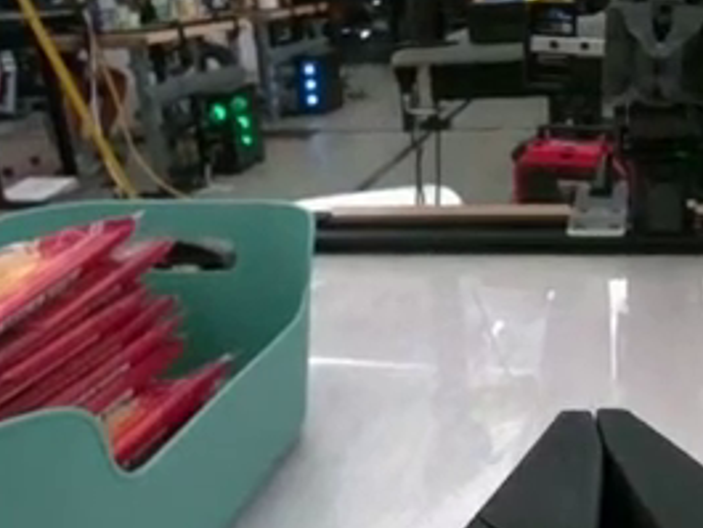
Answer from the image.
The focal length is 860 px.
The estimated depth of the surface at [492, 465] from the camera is 41.3 cm.
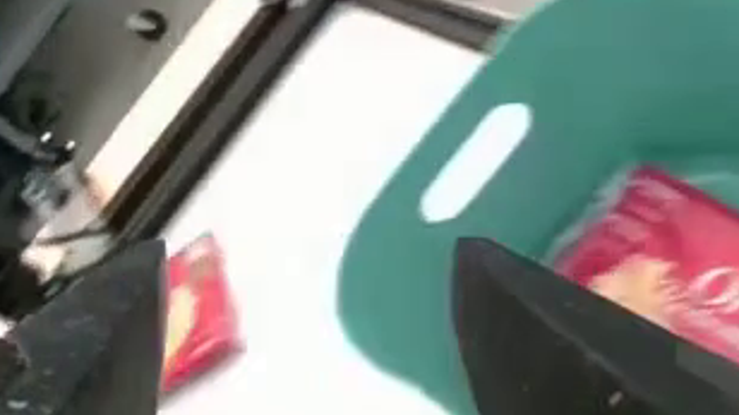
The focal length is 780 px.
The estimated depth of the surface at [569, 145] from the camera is 36.1 cm.
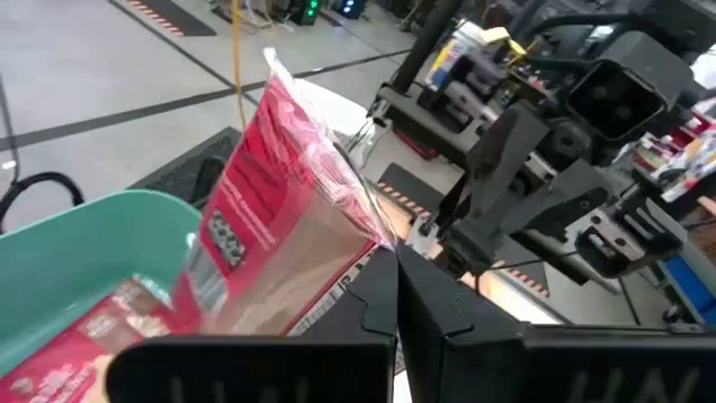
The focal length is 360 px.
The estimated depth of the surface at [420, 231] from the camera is 73.0 cm.
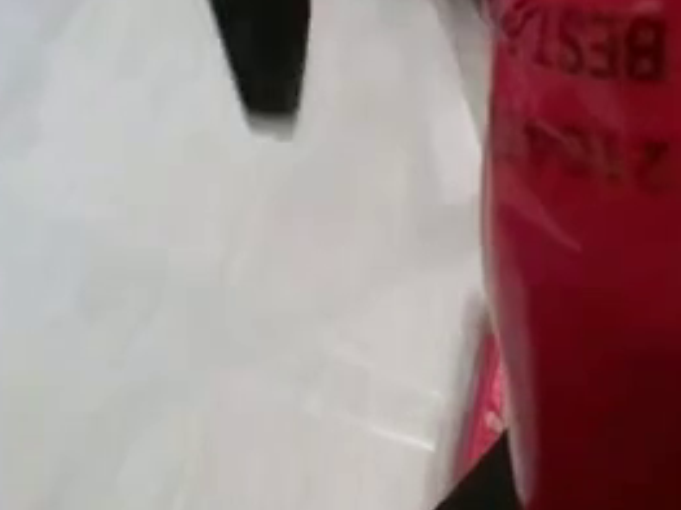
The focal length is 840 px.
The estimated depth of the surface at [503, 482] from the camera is 7.9 cm.
